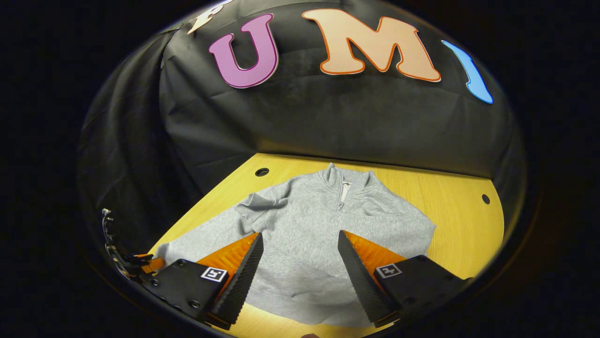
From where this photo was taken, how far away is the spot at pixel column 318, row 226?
around 31.5 centimetres
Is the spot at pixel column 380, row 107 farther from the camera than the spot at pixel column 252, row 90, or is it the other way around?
the spot at pixel column 252, row 90
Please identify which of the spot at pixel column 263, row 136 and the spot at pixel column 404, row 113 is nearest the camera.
the spot at pixel column 404, row 113
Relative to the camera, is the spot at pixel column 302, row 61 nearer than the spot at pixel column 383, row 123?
yep
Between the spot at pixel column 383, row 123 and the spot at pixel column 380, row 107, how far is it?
around 5.7 centimetres
